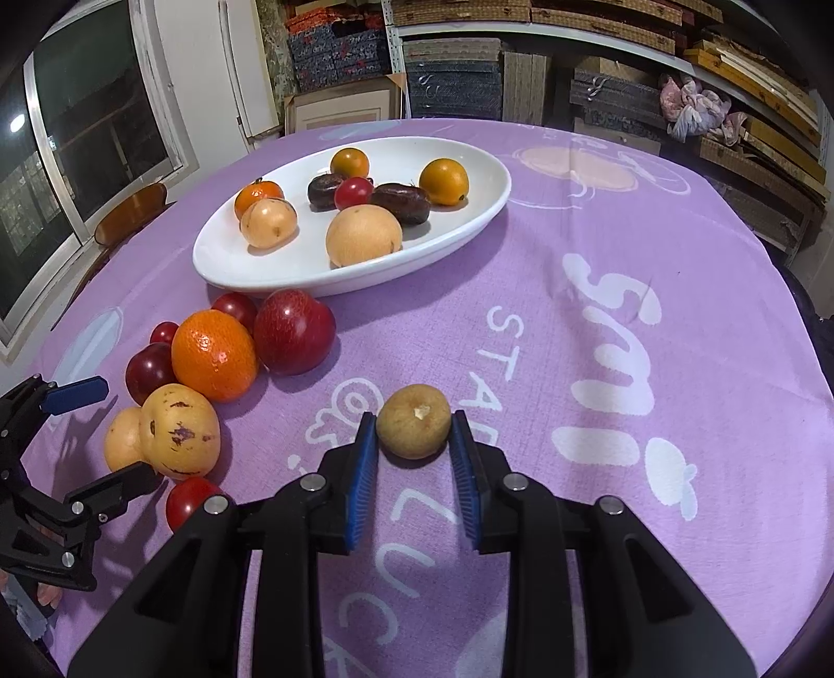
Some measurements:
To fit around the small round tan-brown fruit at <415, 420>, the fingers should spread 2.6 centimeters.
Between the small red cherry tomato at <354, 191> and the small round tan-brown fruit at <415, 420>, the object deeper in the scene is the small red cherry tomato.
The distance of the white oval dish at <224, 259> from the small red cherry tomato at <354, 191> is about 11.5 centimeters.
